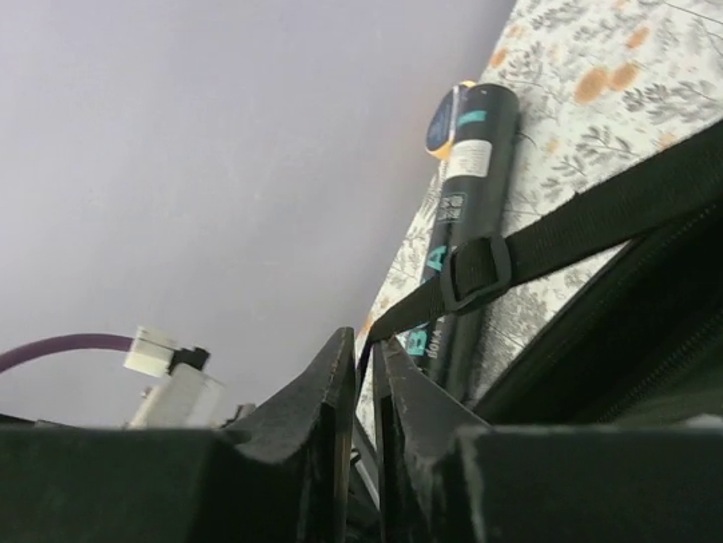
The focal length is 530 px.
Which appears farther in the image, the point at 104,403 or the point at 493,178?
the point at 104,403

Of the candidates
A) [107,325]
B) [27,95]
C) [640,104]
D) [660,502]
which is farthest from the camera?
[107,325]

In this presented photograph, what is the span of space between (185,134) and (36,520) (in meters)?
0.730

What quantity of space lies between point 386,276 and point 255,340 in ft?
0.741

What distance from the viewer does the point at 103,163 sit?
682mm

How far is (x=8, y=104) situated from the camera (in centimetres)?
63.7

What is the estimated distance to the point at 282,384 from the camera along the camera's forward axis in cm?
83.5

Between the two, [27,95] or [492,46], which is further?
[492,46]

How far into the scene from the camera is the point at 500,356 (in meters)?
0.488

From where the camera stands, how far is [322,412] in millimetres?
87

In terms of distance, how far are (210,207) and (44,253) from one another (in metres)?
0.223

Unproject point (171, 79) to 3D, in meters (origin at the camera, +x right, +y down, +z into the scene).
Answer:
(-0.246, -0.248, 0.677)

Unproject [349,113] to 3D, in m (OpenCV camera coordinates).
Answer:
(-0.017, -0.226, 0.749)

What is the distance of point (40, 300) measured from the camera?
0.705 metres

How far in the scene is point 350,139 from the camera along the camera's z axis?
76.0 cm

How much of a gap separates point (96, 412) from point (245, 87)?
0.517 meters

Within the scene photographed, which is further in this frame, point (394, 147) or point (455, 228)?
point (394, 147)

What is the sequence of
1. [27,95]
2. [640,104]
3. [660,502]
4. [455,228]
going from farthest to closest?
[27,95] > [455,228] > [640,104] > [660,502]

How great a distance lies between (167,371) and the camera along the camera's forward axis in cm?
23.0

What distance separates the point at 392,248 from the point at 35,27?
543 mm

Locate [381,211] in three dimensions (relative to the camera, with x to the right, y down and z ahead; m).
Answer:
(0.031, -0.090, 0.800)

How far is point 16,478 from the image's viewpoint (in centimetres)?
3.2

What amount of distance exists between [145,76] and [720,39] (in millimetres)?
620
